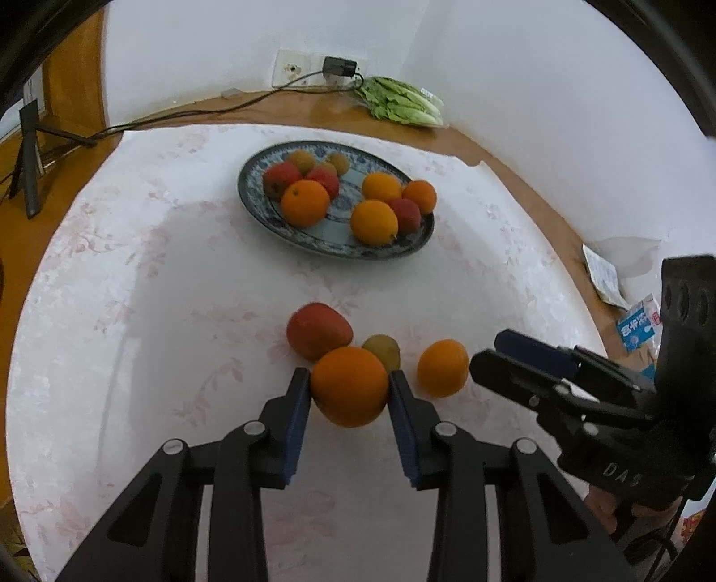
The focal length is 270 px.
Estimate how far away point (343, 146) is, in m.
0.270
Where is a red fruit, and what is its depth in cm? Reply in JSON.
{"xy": [279, 176], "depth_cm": 18.9}
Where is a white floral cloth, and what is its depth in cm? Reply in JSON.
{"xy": [160, 304], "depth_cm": 14.1}
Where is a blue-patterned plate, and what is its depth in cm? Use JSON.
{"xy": [331, 237], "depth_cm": 20.2}
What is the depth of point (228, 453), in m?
0.064
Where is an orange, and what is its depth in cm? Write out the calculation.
Pixel: (349, 380)
Edge pixels: (349, 346), (349, 427)
Apparent size = 427 - 346 = 81 px
Real size ≈ 3.4 cm
Distance from the camera = focal length · real size / apparent size = 270 · 3.4 / 81 = 11.3 cm
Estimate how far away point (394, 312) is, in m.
0.187
